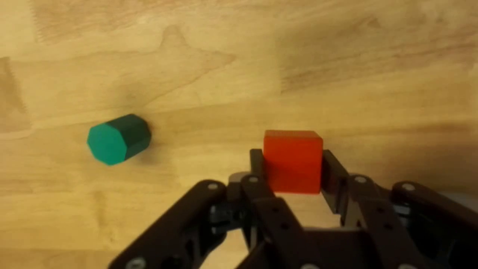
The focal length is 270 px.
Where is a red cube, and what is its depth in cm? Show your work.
Pixel: (293, 164)
Edge pixels: (264, 160), (321, 163)
Span in pixels = √((321 - 264)² + (163 - 160)²) = 57 px
Actual span ≈ 3.1 cm
Distance from the camera = focal length × actual span / span in pixels = 270 × 3.1 / 57 = 14.7 cm
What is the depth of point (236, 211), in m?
0.118
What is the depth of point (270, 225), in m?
0.089
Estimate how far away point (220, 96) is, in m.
0.235
